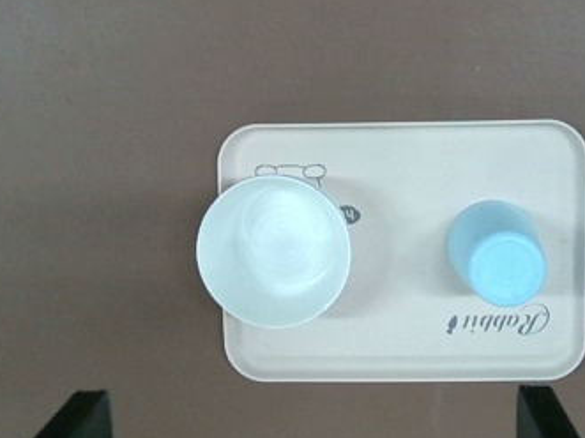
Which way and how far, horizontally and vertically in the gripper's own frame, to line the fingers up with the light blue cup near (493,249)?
right by 10.2 cm and down by 3.9 cm
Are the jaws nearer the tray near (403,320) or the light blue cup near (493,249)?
the light blue cup
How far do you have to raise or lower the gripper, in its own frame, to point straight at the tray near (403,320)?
down by 12.6 cm
